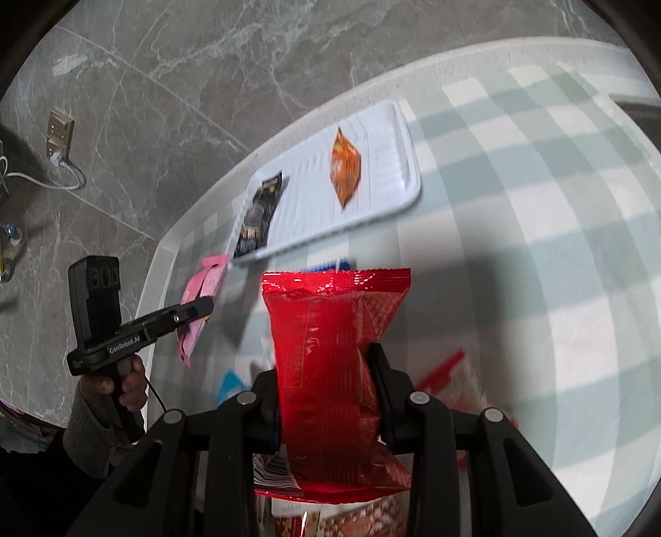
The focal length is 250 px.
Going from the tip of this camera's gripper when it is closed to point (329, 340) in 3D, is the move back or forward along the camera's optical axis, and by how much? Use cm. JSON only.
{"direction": "back", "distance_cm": 3.8}

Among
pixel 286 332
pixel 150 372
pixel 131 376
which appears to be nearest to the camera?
pixel 286 332

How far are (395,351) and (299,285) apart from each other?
96 millimetres

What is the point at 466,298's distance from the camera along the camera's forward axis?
162 mm

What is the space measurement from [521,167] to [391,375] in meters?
0.216

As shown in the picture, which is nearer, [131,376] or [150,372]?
[131,376]

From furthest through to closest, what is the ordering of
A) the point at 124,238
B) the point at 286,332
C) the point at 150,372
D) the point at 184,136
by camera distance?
the point at 124,238
the point at 150,372
the point at 184,136
the point at 286,332

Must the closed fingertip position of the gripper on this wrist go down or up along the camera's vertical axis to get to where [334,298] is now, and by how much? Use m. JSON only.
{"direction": "up", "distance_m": 0.030}

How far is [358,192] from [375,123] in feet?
0.405

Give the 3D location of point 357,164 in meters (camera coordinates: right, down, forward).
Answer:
(0.030, -0.140, 0.274)

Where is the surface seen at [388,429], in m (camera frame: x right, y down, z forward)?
(0.019, 0.048, 0.070)

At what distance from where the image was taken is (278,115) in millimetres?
320

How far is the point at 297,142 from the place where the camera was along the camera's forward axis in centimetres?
35.5

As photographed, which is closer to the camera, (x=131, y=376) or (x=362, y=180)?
(x=131, y=376)

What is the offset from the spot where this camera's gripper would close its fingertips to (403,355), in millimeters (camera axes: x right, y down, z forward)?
(51, 18, 46)

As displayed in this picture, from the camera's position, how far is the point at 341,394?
7.9 cm

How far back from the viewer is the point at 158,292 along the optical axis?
23.18 inches

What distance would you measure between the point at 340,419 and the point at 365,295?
60mm

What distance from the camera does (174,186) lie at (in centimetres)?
44.3

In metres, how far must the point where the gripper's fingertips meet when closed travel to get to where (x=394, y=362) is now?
0.070

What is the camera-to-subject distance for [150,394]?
0.430m

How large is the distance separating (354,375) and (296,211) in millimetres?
281

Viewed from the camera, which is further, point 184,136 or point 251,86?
point 184,136

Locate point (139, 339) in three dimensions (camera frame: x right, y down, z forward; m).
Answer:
(-0.164, 0.049, 0.165)

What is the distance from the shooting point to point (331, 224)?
232 mm

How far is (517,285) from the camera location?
141mm

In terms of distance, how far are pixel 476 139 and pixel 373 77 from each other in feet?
0.568
